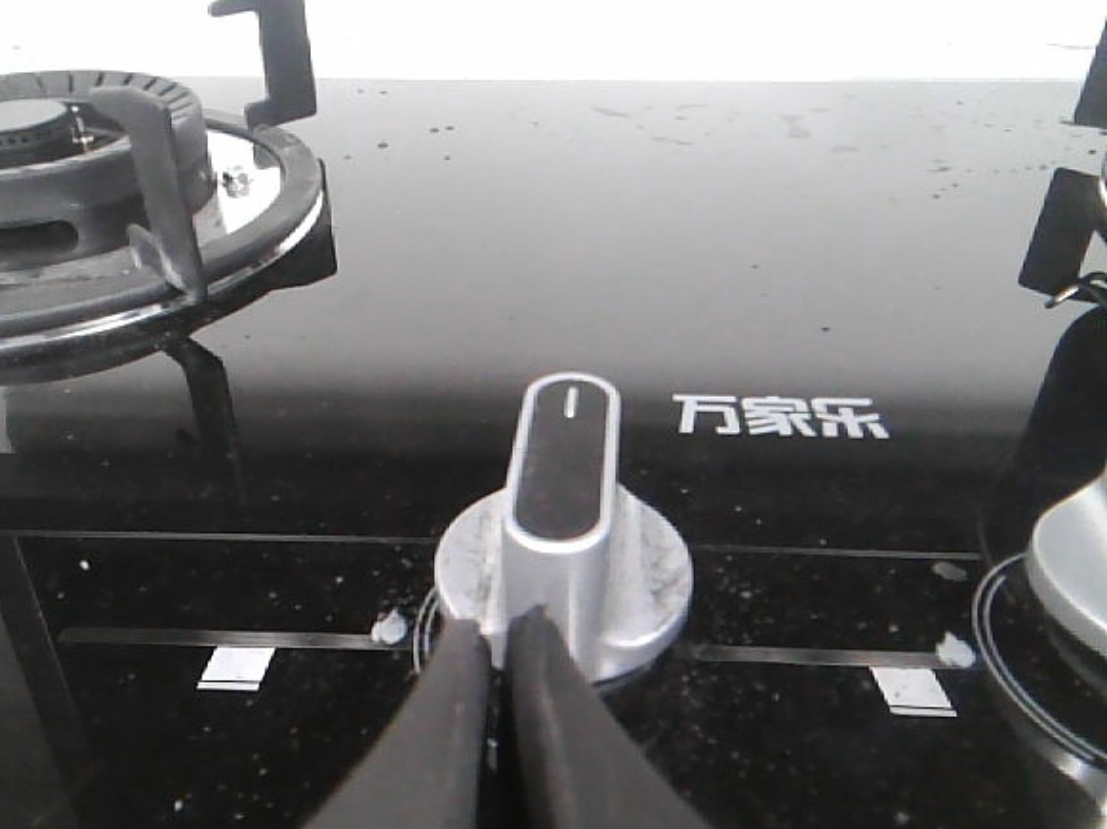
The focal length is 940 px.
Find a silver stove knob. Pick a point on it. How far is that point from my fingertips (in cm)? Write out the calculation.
Where the fingertips would meet: at (494, 686), depth ≈ 11.6 cm
Silver stove knob: at (566, 544), depth ≈ 13.1 cm
Ahead = object depth - fingertip depth = 13.1 - 11.6 = 1.5 cm
Right of the fingertips ≈ 1.0 cm
Down from the fingertips ≈ -1.6 cm
Distance = √(ahead² + right² + down²) = √(1.5² + 1.0² + (-1.6)²) = 2.4 cm
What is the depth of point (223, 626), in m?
0.176
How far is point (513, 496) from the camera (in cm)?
13.9
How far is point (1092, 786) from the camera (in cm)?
14.4
